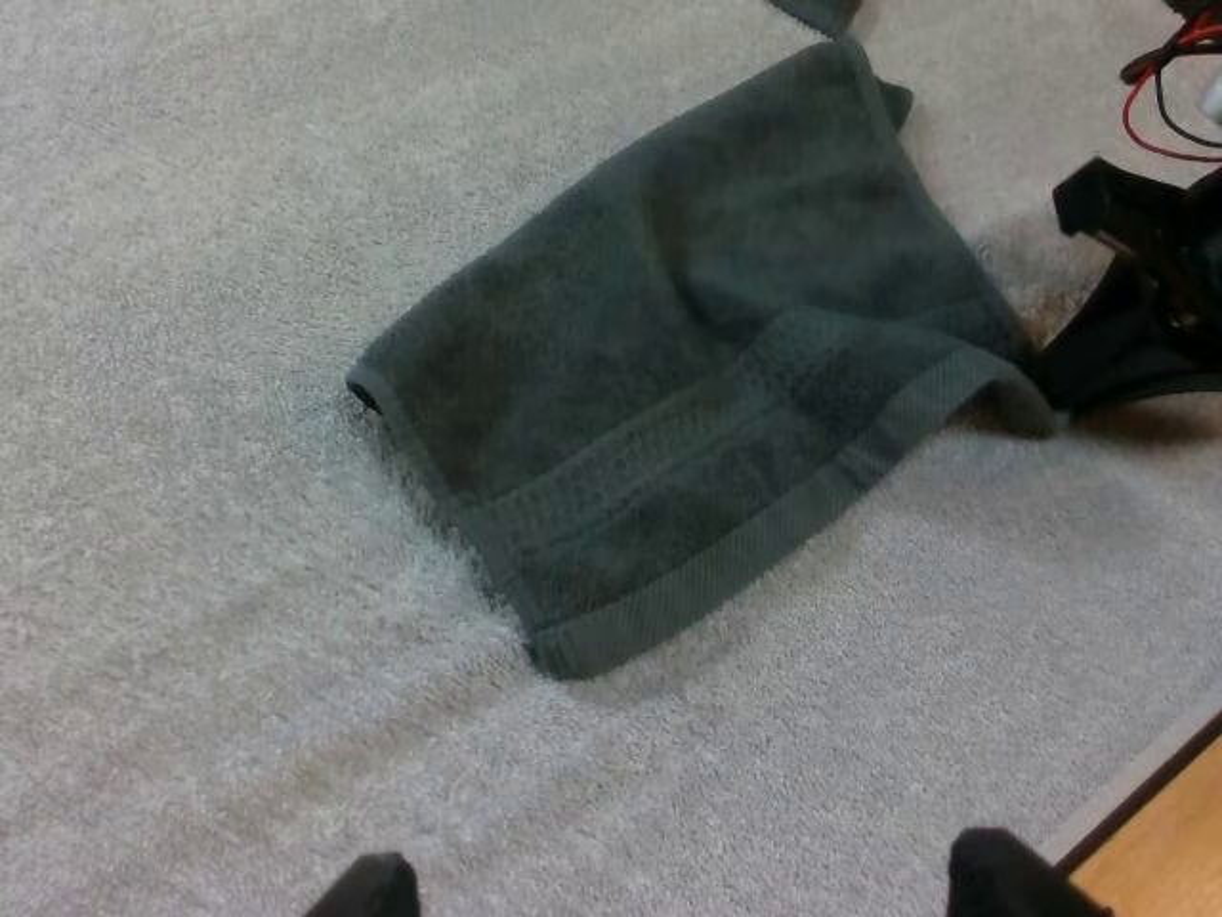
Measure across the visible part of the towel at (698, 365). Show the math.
True span: about 16.1 cm
Opposite edges: (592, 172), (797, 545)
Span in the image = sqrt((797 - 592)^2 + (545 - 172)^2) = 426 px
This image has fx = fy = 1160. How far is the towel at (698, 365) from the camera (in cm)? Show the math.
Distance = focal length * true span / span in the image = 1160 * 16.1 / 426 = 43.8 cm
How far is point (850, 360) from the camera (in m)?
0.422
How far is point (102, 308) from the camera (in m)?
0.381
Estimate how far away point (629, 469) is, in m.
0.391
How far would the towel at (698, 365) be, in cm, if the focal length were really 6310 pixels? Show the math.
Distance = focal length * true span / span in the image = 6310 * 16.1 / 426 = 238.5 cm
